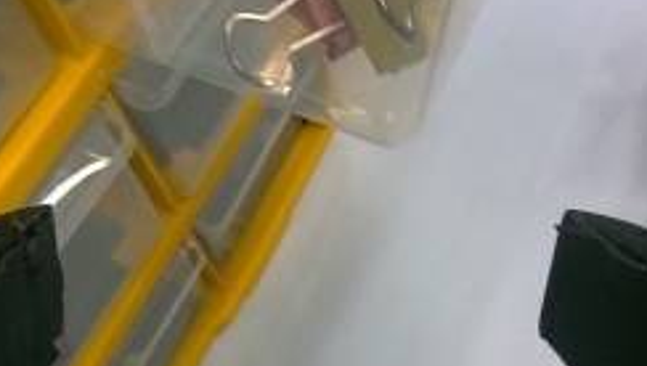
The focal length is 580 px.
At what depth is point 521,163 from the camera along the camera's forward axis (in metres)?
0.379

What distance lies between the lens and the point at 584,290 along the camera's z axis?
0.288 ft

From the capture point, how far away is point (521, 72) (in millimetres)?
412

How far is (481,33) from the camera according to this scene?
0.430m

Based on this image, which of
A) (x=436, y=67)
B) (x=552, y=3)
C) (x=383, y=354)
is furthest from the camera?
(x=552, y=3)

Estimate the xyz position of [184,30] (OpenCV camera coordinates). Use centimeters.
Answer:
(-3.1, -3.4, 12.8)

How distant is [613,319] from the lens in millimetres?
82

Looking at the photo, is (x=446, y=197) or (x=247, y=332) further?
(x=446, y=197)

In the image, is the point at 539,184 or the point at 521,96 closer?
the point at 539,184

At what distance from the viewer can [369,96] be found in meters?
0.124

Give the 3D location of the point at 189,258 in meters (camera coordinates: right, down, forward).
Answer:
(-0.060, 0.034, 0.251)

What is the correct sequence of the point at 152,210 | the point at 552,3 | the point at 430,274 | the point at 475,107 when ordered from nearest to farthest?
1. the point at 152,210
2. the point at 430,274
3. the point at 475,107
4. the point at 552,3

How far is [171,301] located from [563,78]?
303mm

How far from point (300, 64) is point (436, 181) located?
0.862 ft

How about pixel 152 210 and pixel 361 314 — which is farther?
pixel 361 314

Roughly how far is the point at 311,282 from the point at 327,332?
0.032m

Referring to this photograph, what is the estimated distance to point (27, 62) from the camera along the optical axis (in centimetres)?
13.9

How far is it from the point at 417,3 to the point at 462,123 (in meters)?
0.305

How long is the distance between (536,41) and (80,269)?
35.2 cm

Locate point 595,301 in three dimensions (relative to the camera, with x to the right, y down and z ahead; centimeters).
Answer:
(3.8, 1.7, 8.6)

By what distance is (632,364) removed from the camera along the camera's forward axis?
0.079m

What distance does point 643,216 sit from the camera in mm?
359

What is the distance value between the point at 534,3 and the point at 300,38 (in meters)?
0.371
